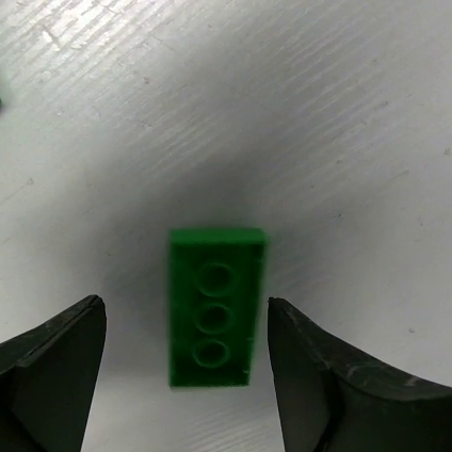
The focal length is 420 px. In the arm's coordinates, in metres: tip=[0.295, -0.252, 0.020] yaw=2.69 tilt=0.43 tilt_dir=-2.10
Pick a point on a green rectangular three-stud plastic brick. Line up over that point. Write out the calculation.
Green rectangular three-stud plastic brick: at (218, 307)
Spot straight below the gripper: (184, 306)
Gap right in the image ≈ 0.011 m
Gap up in the image ≈ 0.004 m
Image right, in the arm's axes = (cos(yaw), sin(yaw)) = (cos(2.69), sin(2.69)) = (-0.900, 0.436)
Image up, in the arm's axes = (-sin(yaw), cos(yaw)) = (-0.436, -0.900)
Move = gap right × image right + gap up × image up = 0.011 × (-0.900, 0.436) + 0.004 × (-0.436, -0.900) = (-0.012, 0.001) m
New position = tip + move = (0.295, -0.252) + (-0.012, 0.001) = (0.283, -0.251) m
Distance to move = √((-0.012)² + 0.001²) = 0.012 m
Lined up before moving (within 0.02 m)? 0.012 < 0.02, so yes
